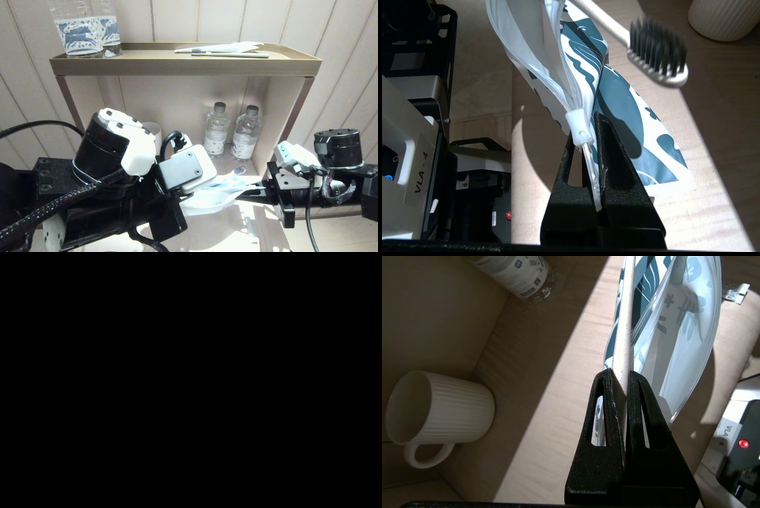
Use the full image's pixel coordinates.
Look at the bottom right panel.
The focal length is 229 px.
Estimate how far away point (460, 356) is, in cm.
35.0
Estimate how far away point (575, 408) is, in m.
0.292
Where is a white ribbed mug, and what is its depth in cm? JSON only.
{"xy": [438, 413], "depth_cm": 26.1}
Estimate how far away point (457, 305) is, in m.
0.318
